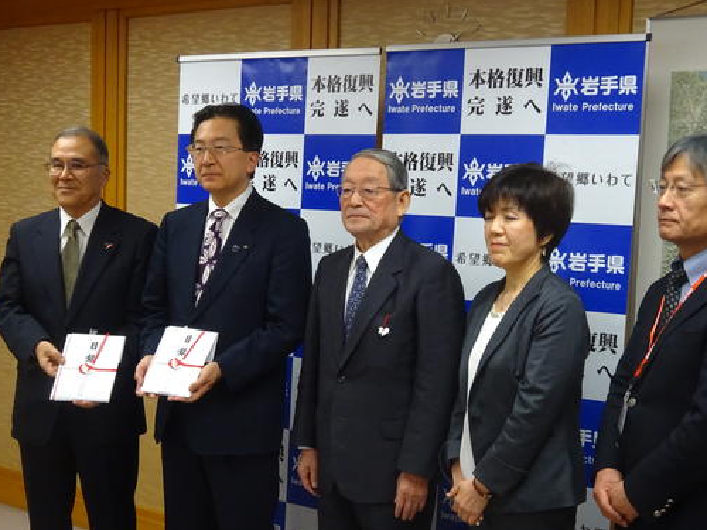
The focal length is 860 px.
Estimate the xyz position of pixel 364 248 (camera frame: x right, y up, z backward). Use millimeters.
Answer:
(30, 47, -2387)

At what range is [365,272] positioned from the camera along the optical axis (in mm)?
2377

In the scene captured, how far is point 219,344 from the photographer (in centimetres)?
247

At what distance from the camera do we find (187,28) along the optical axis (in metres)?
3.83

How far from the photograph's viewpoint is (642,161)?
259 centimetres

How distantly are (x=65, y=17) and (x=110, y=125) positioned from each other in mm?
608

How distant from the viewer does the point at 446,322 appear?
224cm

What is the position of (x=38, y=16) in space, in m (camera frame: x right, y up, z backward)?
(-1.54, 1.22, -4.29)

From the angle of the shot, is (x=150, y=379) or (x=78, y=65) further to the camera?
(x=78, y=65)

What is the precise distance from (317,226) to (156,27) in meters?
1.53

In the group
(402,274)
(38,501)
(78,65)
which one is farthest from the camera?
(78,65)

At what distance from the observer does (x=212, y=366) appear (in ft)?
7.78

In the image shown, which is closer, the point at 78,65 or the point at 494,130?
the point at 494,130

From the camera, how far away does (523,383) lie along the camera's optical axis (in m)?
1.99

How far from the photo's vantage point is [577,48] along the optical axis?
98.8 inches

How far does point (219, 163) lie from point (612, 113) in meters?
1.14

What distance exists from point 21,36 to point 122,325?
2.32 metres

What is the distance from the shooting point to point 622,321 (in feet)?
8.09

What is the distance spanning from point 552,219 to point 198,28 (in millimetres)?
2261

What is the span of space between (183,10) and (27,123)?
1.12 m

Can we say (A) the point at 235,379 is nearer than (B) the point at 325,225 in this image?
Yes

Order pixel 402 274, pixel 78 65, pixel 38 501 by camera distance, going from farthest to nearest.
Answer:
pixel 78 65 > pixel 38 501 > pixel 402 274

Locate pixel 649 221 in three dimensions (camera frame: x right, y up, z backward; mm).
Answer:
(933, 138, -2702)
